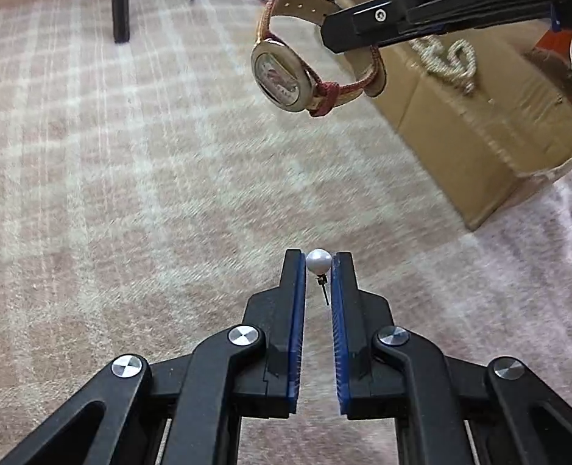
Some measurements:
Looking through the camera, the pearl earring @ x=318, y=262 is about 11.6 centimeters away.
Looking through the camera, the spot at x=44, y=208 is about 19.3 centimeters away.
Looking through the camera, the checked blanket @ x=39, y=149 is about 21.1 centimeters away.
Looking through the camera, the spot at x=562, y=131 is about 28.4 centimeters away.
Looking through the camera, the spot at x=166, y=139 is about 23.7 centimeters away.
